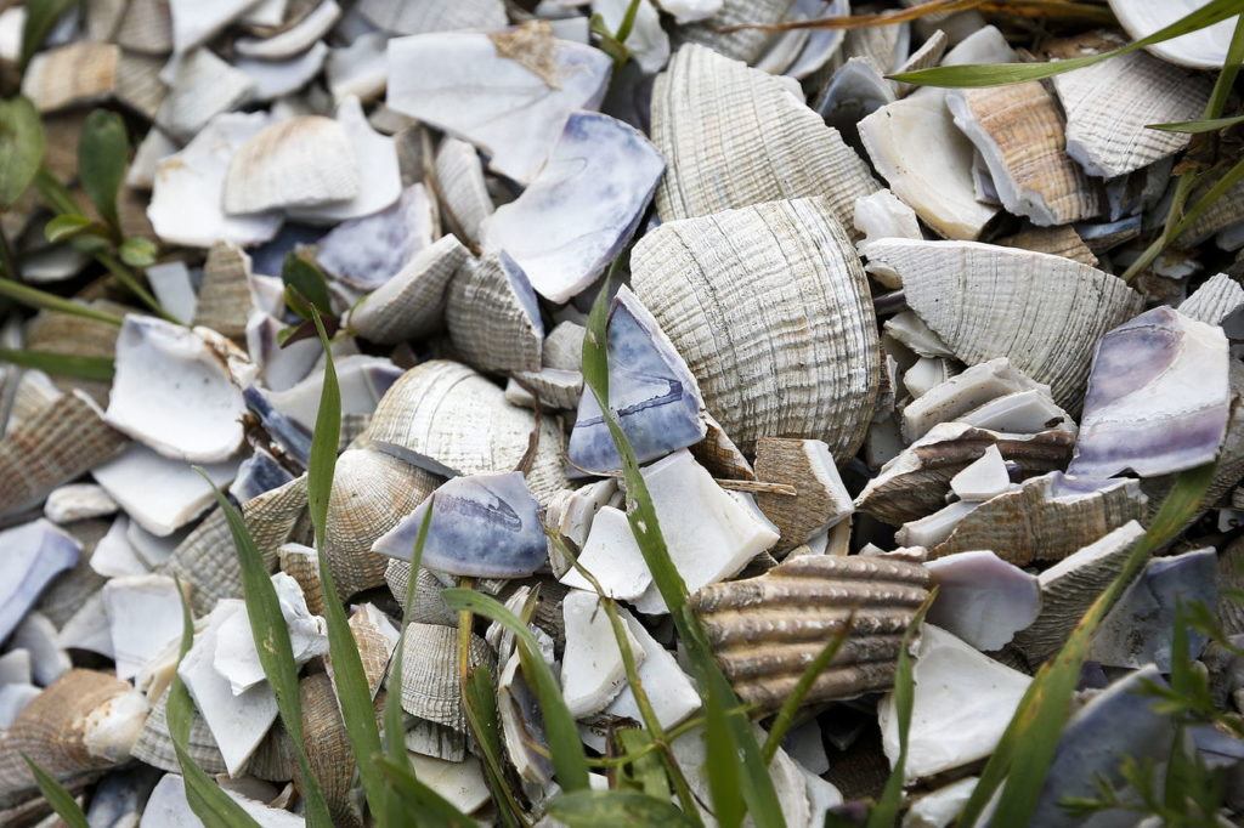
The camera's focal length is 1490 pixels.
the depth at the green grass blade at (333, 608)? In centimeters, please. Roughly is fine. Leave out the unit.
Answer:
21
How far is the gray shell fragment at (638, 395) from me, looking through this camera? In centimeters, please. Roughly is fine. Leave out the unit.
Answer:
22
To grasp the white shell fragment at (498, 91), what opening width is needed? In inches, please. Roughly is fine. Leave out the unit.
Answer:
1
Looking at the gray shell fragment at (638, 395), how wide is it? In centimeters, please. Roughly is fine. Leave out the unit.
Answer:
2
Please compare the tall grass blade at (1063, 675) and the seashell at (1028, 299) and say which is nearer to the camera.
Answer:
tall grass blade
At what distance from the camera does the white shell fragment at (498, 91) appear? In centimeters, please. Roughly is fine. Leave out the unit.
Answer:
27
